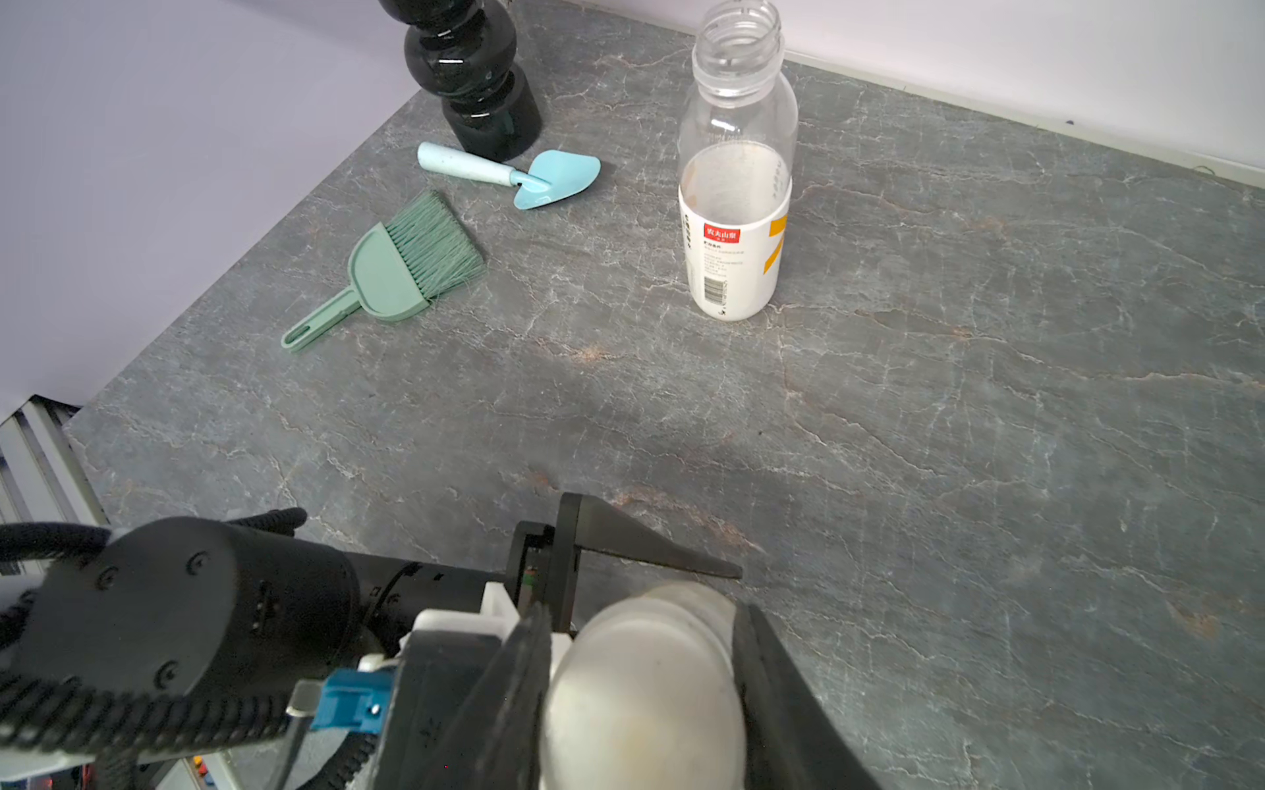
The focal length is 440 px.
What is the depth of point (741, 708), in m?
0.080
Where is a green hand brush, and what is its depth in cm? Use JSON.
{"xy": [415, 256], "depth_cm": 42.3}
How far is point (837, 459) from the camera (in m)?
0.293
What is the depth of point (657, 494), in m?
0.303
